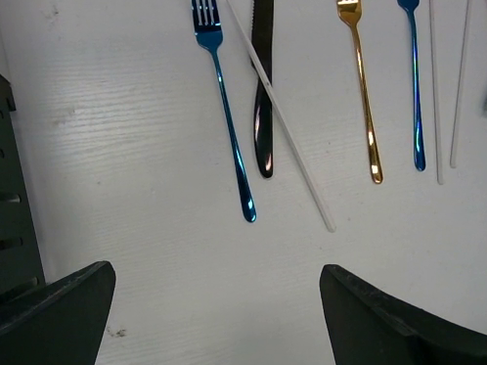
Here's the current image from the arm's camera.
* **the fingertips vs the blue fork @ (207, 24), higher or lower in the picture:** lower
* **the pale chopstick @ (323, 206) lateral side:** right
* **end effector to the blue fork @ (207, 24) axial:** 26.4cm
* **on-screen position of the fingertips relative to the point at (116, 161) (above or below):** below
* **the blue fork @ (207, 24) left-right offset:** left 1.6cm
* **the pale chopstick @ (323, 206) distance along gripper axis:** 15.9cm
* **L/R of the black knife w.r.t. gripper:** right
